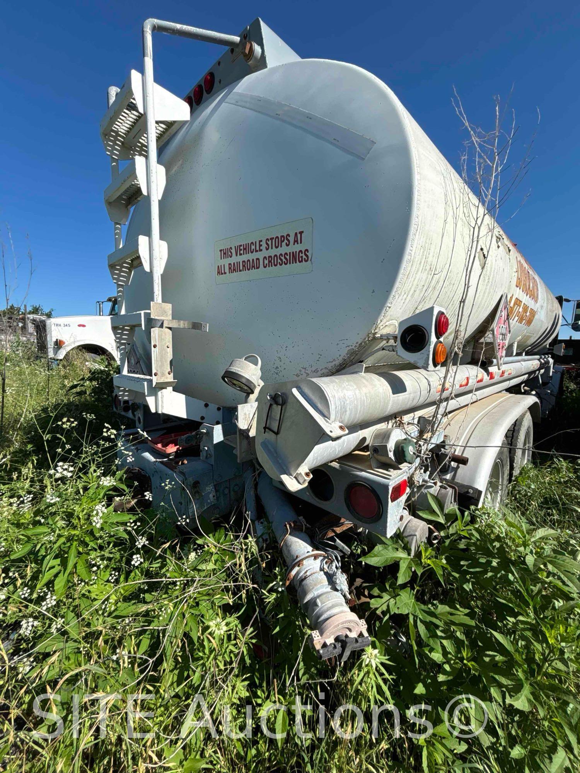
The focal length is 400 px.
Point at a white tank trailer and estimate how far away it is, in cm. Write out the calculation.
Pixel: (314, 311)
Edges: (193, 28), (411, 548)
Span in pixels = √((411 - 193)² + (548 - 28)²) = 564 px
Actual span ≈ 257.2 cm
Depth = focal length × actual span / span in pixels = 400 × 257.2 / 564 = 182.4 cm
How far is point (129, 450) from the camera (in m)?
2.265
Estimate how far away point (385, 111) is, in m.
1.544
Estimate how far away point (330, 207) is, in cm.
163.5
